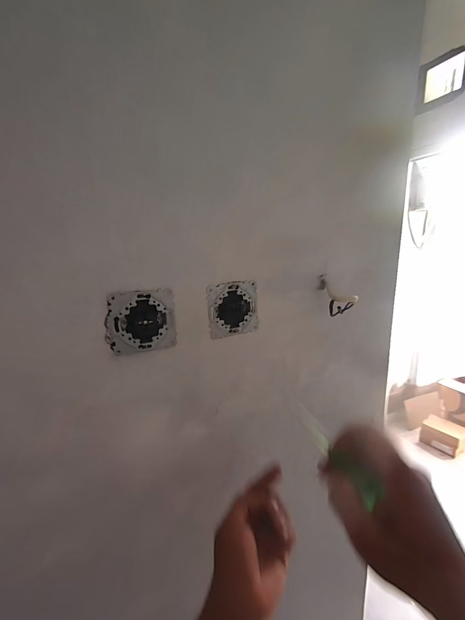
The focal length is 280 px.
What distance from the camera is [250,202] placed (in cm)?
35.4

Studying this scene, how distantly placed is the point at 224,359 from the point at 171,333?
0.083 m

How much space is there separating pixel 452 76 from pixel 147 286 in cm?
262.3

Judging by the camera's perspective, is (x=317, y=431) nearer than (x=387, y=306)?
Yes

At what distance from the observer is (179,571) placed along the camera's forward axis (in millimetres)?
390

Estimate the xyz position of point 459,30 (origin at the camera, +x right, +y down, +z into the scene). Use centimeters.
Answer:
(124.5, -152.8, 155.7)

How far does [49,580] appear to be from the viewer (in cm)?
34.5

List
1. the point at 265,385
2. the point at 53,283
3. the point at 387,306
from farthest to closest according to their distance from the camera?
the point at 387,306 > the point at 265,385 > the point at 53,283

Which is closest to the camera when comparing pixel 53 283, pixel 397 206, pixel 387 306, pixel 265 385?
pixel 53 283

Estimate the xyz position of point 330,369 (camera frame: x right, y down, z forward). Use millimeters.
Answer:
(166, 102, 484)

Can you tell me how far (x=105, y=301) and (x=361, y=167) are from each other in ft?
1.255

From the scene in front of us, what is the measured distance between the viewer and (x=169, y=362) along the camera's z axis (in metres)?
0.347

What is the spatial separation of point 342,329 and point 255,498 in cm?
28.2

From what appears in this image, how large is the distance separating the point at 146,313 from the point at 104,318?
45 mm

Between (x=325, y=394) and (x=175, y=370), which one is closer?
(x=175, y=370)

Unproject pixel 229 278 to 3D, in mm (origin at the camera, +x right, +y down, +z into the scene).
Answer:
(-4, -41, 366)

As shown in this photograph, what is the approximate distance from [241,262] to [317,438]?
22.0 centimetres

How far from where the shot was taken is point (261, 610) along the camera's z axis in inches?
11.02

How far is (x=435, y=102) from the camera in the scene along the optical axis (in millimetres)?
1765

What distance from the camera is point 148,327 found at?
1.081ft

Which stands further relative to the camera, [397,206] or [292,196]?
[397,206]

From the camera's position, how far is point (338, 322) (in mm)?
465

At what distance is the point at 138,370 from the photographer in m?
0.334
